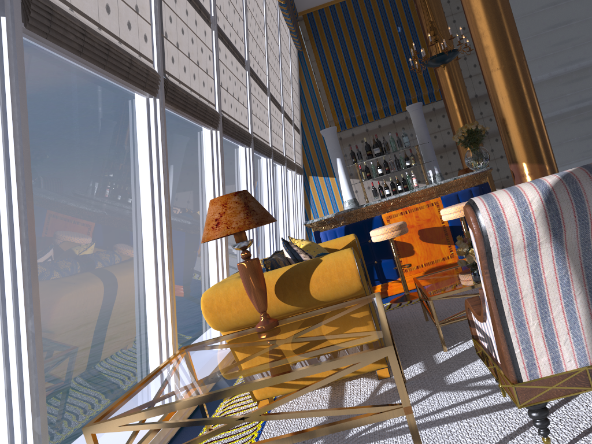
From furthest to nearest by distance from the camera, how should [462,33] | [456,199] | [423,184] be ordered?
1. [462,33]
2. [423,184]
3. [456,199]

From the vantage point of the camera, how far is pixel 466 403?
248cm

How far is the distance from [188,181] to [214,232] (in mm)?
20826

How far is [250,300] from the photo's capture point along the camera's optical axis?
3029 millimetres

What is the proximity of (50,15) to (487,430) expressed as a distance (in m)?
2.57

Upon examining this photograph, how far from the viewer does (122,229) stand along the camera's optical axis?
20.8 metres

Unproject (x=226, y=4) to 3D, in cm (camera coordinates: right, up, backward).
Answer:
(-86, 241, -553)

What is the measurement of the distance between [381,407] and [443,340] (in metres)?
1.56

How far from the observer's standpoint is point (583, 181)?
164 centimetres

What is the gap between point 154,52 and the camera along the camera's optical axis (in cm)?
344

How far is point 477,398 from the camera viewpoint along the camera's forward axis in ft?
8.21

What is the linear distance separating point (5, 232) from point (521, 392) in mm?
1995

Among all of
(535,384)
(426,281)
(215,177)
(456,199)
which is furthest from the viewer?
(456,199)

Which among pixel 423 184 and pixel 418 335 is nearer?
pixel 418 335

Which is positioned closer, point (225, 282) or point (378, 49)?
point (225, 282)

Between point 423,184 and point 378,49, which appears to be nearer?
point 423,184

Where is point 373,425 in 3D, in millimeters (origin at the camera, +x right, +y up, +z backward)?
(331, -983, -2541)

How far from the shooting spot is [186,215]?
2257 cm

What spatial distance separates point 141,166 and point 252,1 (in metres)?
5.32

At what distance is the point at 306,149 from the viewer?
488 inches

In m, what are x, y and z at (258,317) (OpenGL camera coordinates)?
(-0.29, -0.54, -3.06)

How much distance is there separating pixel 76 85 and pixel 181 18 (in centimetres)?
2055

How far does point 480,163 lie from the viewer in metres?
5.91
